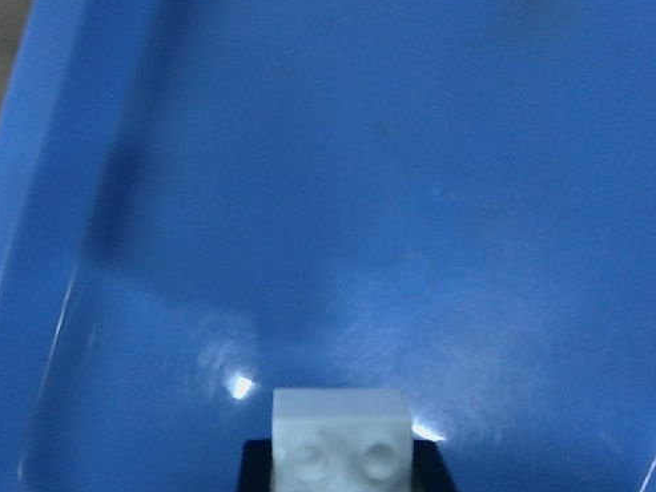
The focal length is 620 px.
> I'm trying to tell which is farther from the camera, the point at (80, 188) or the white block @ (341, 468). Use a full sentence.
Between the point at (80, 188) and the white block @ (341, 468), the object deeper in the scene is the point at (80, 188).
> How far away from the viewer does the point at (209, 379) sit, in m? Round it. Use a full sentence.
The camera sees the point at (209, 379) at a depth of 0.21 m.
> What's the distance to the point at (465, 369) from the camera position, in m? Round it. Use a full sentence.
The distance from the camera to the point at (465, 369) is 0.21 m.
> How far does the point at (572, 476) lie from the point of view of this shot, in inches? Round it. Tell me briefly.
The point at (572, 476) is at a depth of 9 in.
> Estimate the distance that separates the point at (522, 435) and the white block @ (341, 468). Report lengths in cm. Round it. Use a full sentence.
The actual distance between the point at (522, 435) and the white block @ (341, 468) is close to 10 cm.
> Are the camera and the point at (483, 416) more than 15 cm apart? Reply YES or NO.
YES
